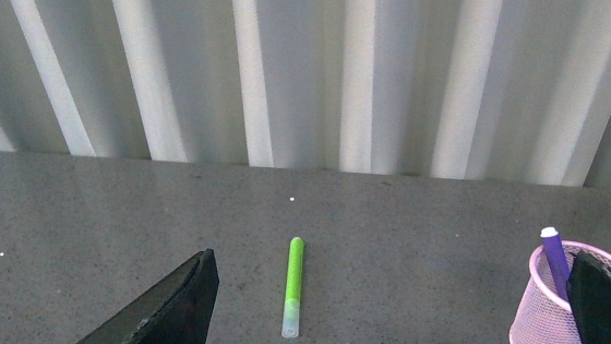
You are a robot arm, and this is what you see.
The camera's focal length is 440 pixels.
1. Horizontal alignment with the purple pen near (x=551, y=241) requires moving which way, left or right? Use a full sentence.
With the gripper as reference, the purple pen near (x=551, y=241) sits to the right.
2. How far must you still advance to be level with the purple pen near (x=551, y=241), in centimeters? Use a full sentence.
The approach-axis offset between the TCP and the purple pen near (x=551, y=241) is 22.0 centimeters.
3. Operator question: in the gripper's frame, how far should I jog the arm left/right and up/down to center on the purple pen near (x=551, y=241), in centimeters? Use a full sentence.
In the gripper frame, pointing the fingers straight at the purple pen near (x=551, y=241) calls for a shift of 16.7 centimeters right and 16.6 centimeters down.
